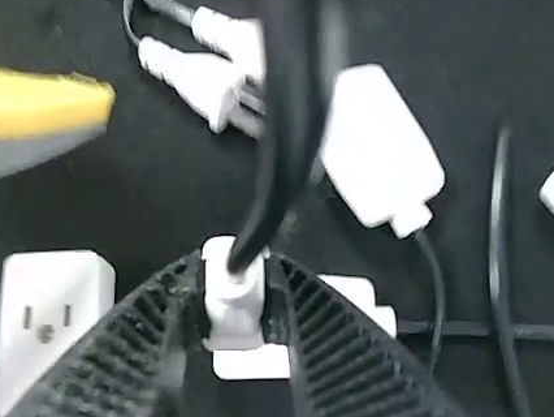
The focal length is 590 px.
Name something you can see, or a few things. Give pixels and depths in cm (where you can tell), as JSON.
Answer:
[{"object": "white socket block", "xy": [254, 362]}, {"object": "white plug", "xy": [233, 295], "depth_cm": 12.0}]

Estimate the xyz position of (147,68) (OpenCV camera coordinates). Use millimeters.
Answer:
(-49, -53, 222)

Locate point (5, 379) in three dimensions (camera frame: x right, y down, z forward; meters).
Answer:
(-0.079, 0.050, 0.174)

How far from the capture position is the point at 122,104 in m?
0.218

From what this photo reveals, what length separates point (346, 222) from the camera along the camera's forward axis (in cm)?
20.6

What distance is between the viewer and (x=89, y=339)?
3.97 inches

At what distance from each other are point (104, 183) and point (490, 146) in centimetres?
13.9

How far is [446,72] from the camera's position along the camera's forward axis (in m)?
0.220

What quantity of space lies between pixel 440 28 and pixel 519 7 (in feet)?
0.105

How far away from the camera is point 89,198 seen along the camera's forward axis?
8.24 inches

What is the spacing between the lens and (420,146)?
0.631ft

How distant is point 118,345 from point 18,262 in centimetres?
9.9

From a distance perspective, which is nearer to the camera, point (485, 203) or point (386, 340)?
point (386, 340)

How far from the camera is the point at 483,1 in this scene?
0.745 ft

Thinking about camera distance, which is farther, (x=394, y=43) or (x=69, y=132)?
(x=394, y=43)

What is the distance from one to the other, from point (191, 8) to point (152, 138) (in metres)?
0.055

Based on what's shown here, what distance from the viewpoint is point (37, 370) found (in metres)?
0.175

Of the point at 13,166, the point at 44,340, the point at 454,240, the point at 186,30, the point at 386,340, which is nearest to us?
the point at 386,340
